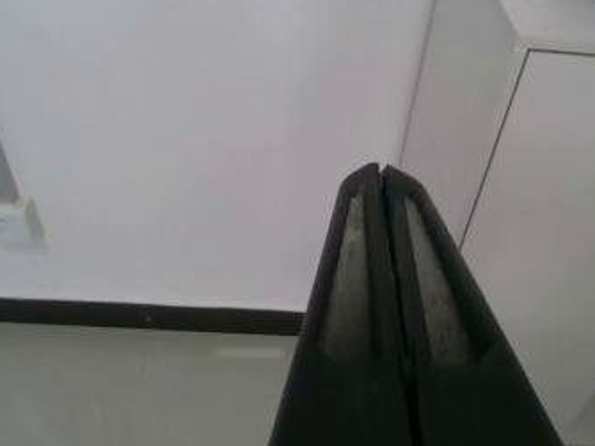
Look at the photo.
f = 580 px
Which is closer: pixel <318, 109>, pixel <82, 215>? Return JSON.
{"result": "pixel <318, 109>"}
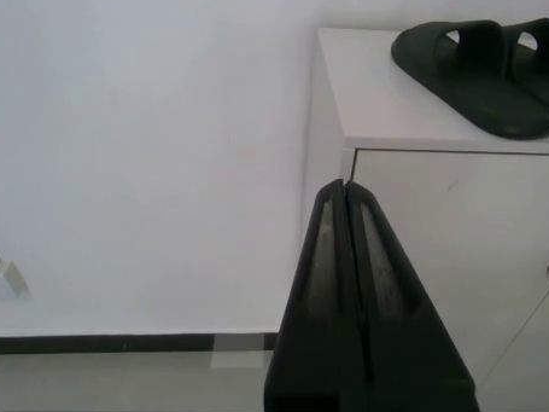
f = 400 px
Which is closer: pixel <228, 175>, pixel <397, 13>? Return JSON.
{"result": "pixel <397, 13>"}
